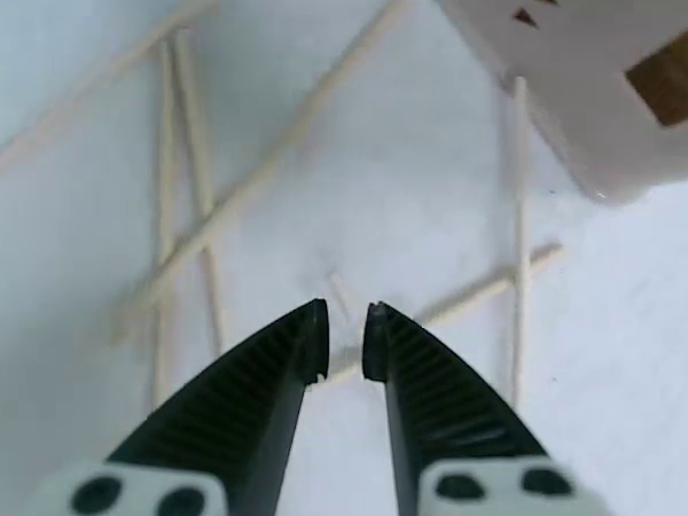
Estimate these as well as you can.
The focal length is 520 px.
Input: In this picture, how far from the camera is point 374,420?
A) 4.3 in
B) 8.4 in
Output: B
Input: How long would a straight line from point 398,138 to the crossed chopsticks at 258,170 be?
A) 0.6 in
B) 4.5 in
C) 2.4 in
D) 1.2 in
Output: C
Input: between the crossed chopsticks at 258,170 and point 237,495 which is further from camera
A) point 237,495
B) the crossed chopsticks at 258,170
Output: B
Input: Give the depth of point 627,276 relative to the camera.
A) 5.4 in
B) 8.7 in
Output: B
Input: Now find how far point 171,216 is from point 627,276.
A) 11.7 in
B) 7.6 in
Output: B
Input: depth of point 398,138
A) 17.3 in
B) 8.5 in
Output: B
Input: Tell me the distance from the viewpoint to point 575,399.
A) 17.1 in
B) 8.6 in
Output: B
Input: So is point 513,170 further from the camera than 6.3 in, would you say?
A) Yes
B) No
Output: A
